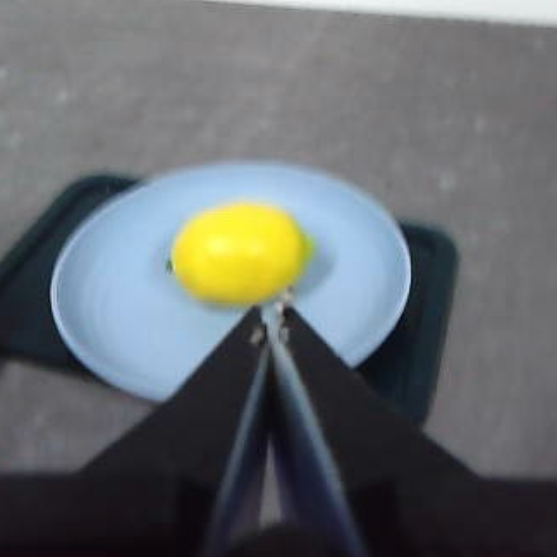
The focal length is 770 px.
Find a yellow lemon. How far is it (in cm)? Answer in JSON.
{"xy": [241, 251], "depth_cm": 41.9}
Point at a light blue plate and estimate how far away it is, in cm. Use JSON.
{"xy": [129, 324], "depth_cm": 44.0}
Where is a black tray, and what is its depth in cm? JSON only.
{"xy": [4, 317], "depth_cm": 45.6}
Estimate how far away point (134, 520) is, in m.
0.054
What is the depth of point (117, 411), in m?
0.405
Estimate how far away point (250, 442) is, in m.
0.098
